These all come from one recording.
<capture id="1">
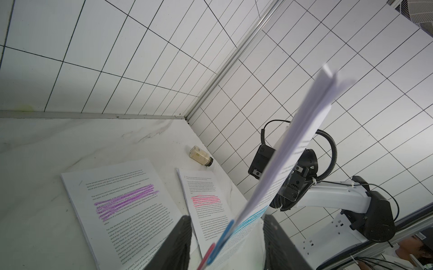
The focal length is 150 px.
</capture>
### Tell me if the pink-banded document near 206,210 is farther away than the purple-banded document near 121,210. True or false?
true

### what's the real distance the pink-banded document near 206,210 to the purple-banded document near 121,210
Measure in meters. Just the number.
0.270

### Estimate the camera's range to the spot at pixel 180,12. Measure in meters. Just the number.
0.444

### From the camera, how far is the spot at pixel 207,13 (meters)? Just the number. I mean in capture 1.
0.509

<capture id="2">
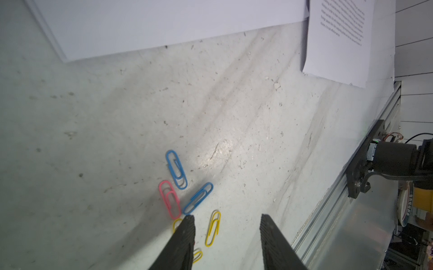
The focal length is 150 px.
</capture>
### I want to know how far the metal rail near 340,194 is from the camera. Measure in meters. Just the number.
0.277

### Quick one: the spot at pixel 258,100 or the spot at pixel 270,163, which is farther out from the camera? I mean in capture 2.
spot at pixel 270,163

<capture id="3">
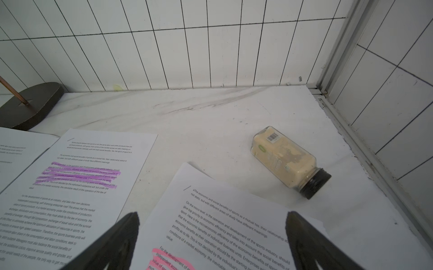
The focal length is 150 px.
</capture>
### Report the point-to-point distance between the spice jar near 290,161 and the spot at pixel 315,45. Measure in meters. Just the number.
0.332

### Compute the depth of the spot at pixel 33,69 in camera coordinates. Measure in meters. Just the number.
0.458

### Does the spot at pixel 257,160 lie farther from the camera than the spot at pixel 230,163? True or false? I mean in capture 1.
false

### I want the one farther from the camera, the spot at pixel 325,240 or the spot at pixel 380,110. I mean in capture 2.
spot at pixel 380,110

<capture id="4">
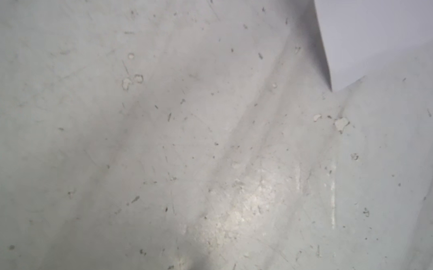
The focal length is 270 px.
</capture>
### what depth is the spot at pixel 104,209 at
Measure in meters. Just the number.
0.094

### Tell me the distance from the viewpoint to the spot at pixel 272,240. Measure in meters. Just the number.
0.125

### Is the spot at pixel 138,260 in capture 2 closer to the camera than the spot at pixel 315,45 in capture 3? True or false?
true

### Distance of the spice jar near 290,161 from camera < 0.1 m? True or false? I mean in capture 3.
false

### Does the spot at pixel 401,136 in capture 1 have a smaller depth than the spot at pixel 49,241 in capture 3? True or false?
false

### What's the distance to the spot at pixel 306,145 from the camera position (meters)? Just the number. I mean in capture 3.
0.274

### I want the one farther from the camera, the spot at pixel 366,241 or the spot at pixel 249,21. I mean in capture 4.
spot at pixel 366,241

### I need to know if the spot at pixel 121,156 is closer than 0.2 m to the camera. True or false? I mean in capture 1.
false

